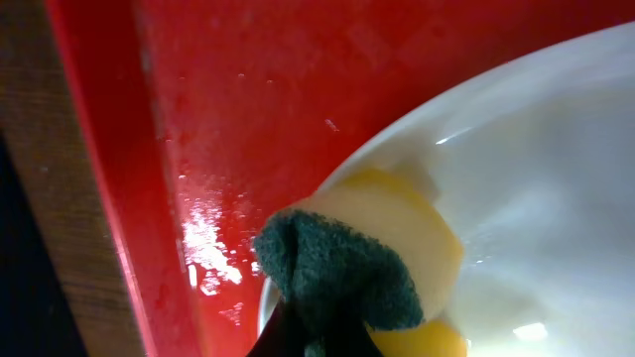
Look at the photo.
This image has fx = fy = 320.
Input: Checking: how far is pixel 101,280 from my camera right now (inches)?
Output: ~6.0 in.
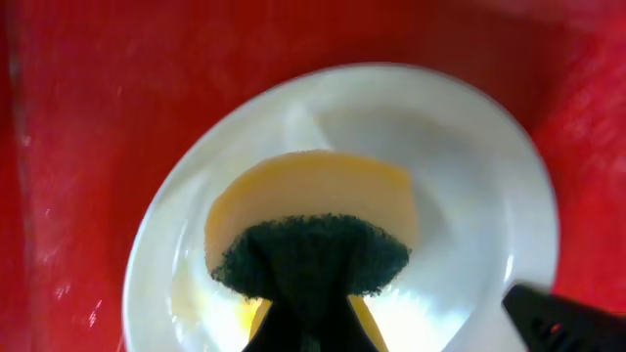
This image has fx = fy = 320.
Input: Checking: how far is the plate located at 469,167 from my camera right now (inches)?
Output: ~5.8 in.
